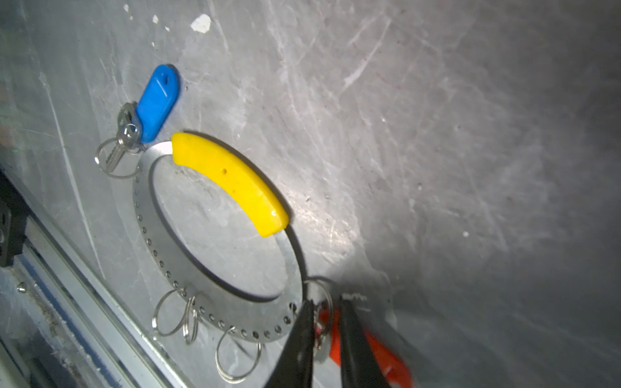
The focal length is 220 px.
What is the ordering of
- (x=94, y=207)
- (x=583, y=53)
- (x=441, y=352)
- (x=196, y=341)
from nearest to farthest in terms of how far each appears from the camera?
(x=583, y=53)
(x=441, y=352)
(x=196, y=341)
(x=94, y=207)

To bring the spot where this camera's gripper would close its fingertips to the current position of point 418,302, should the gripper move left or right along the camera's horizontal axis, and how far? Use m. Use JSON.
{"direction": "right", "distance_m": 0.039}

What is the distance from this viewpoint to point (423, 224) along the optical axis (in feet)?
0.279

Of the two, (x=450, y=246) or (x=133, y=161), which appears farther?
(x=133, y=161)

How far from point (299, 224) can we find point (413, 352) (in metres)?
0.070

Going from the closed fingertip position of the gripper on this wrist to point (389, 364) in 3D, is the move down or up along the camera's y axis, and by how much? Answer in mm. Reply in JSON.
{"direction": "down", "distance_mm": 19}

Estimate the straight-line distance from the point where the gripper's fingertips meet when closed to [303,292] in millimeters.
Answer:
16

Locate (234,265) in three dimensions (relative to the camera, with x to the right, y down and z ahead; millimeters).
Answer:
(-51, 41, 121)

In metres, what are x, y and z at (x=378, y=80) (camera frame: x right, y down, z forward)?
(0.021, -0.039, 0.085)

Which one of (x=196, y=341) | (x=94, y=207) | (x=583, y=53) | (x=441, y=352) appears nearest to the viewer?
(x=583, y=53)

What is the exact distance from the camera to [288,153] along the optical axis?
10.2cm

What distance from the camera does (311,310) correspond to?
0.290 feet

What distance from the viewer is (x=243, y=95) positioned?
0.352 ft

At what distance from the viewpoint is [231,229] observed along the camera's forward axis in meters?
0.119

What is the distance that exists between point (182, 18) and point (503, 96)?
0.153 m

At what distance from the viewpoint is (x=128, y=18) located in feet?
0.429

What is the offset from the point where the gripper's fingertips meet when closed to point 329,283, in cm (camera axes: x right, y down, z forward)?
(0.3, -0.9, 0.7)

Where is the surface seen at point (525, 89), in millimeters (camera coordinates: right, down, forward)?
(64, -30, 70)

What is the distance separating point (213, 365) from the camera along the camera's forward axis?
0.443ft

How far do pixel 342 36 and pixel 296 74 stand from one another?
0.024m

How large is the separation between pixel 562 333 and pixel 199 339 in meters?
0.177

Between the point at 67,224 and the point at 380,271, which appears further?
the point at 67,224

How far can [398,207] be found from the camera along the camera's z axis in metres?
0.088

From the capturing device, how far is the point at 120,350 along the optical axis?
16.4 cm

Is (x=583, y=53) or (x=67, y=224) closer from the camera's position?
(x=583, y=53)

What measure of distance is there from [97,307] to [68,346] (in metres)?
0.053
